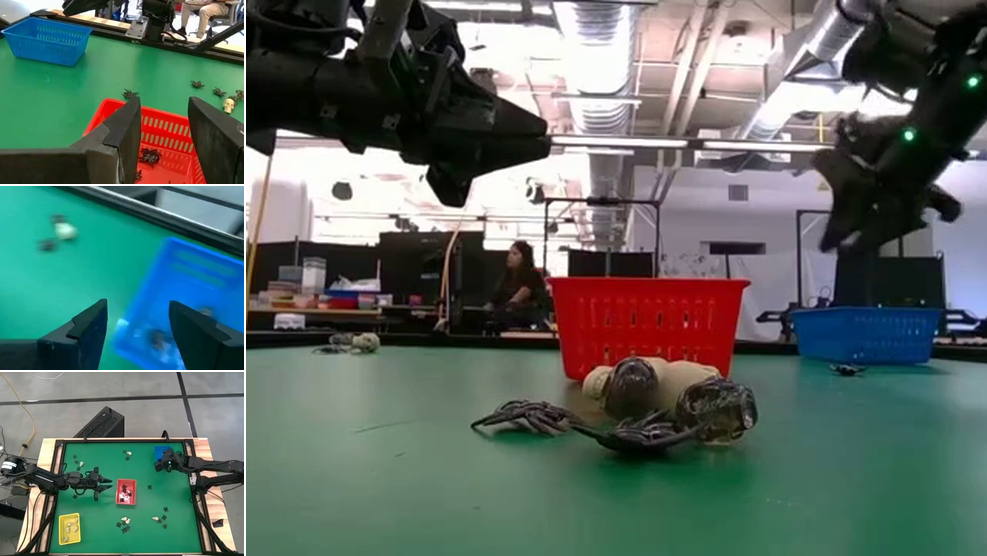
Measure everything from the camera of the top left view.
what depth is the red tray at (156, 129) at
Use mm. Digits only.
285
